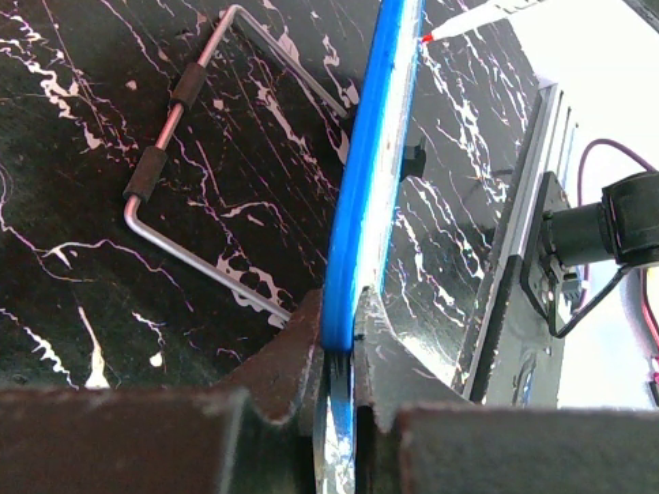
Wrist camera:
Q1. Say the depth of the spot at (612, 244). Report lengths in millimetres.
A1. 520

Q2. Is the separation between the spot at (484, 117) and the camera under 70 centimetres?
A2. yep

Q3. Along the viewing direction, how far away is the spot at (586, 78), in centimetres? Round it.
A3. 76

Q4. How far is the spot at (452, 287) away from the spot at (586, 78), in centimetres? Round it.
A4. 52

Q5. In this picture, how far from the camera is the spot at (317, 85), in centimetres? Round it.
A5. 35

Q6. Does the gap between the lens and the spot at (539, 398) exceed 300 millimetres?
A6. yep

